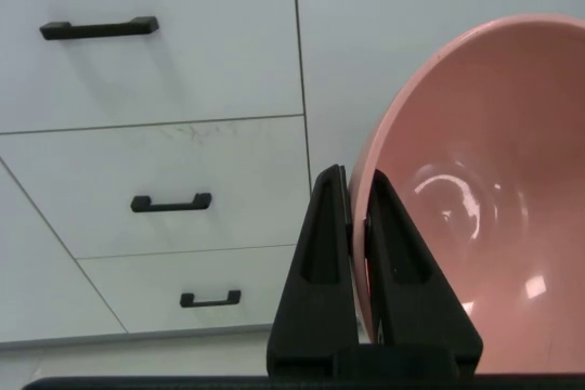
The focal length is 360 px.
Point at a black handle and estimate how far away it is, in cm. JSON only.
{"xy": [57, 30], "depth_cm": 33.2}
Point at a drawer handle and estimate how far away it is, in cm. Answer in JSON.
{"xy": [233, 299], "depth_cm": 61.7}
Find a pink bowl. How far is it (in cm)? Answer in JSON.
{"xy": [519, 145], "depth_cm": 17.7}
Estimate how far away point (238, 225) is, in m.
0.526
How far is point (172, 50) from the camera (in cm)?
36.6
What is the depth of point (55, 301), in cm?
62.4
